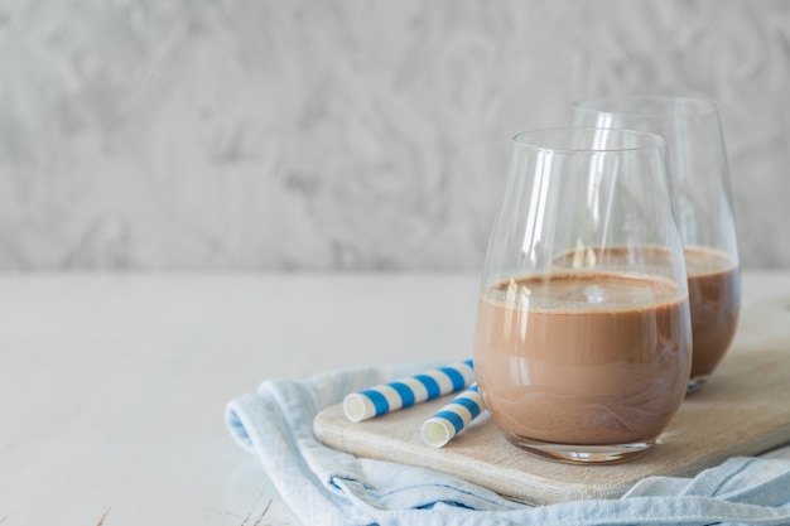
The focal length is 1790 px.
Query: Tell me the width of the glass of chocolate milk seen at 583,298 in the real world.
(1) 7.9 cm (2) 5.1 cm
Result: 1
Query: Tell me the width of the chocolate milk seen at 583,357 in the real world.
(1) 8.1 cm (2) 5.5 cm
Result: 1
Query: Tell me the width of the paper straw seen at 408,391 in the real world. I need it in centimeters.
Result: 1.1 cm.
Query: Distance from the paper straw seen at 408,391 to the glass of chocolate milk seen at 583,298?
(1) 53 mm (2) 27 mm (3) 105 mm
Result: 3
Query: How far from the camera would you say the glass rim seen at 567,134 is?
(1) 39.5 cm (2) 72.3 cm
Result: 2
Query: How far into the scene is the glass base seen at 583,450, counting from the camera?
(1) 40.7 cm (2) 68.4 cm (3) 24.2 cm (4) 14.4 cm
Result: 2
